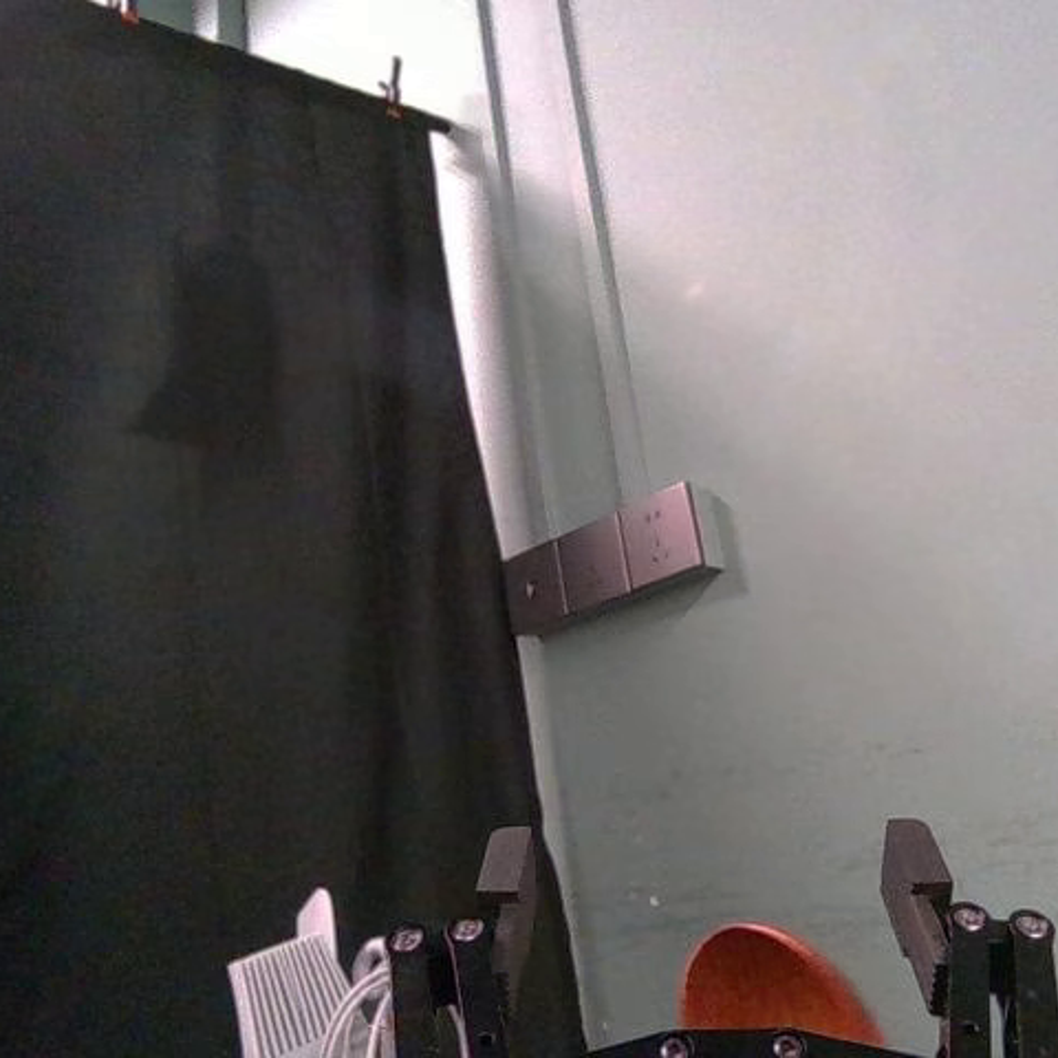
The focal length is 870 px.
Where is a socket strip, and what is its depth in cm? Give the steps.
Pixel: (653, 545)
Endpoints: (598, 520), (627, 601)
Size in the image = sqrt((627 - 598)^2 + (601 - 520)^2) = 86 px
Actual size ≈ 8.8 cm
Depth = focal length * actual size / size in the image = 870 * 8.8 / 86 = 89.0 cm
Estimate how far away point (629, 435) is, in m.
0.924
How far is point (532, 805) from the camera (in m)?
0.898
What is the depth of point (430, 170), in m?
1.142
